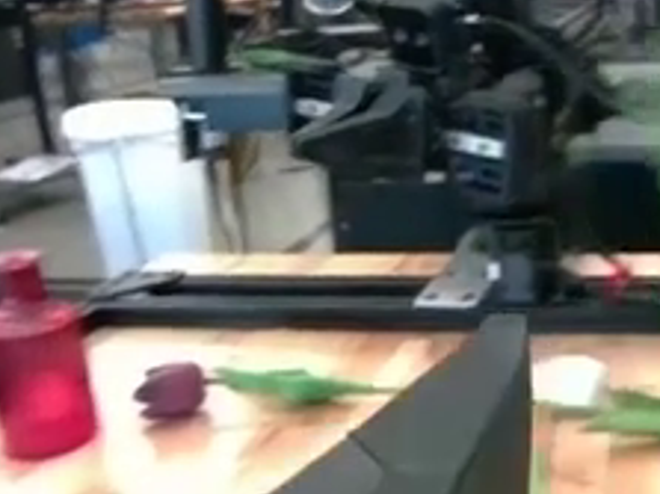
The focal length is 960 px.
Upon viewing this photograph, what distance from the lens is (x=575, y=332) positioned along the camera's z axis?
72.5 cm

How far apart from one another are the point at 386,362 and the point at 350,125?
22.3cm

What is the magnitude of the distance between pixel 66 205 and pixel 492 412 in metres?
4.794

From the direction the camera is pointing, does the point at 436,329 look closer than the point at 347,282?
Yes

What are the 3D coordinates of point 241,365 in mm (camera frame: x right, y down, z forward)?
(-61, 88, 759)

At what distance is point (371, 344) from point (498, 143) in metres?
0.213

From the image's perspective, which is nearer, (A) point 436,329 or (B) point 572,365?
(B) point 572,365

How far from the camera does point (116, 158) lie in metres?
3.376

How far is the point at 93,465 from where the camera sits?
0.652 m

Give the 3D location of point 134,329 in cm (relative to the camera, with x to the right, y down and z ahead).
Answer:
(-15.5, 6.7, 85.9)

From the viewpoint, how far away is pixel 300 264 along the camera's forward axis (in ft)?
3.120

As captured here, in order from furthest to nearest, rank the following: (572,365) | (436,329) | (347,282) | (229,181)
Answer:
(229,181), (347,282), (436,329), (572,365)

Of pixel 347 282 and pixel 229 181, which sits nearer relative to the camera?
pixel 347 282

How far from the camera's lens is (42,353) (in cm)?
65.6

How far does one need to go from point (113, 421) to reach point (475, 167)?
0.299m

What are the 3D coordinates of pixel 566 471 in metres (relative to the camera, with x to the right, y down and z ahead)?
(0.137, 0.131, 0.549)

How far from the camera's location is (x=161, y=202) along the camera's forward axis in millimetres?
3412

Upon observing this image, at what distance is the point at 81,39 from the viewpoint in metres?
5.356

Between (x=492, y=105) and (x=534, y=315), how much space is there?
0.191 meters

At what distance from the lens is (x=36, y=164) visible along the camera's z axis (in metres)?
4.981

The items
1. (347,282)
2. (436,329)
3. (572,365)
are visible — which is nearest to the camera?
(572,365)

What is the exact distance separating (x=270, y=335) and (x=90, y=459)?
19.0 centimetres

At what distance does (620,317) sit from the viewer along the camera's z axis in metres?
0.710
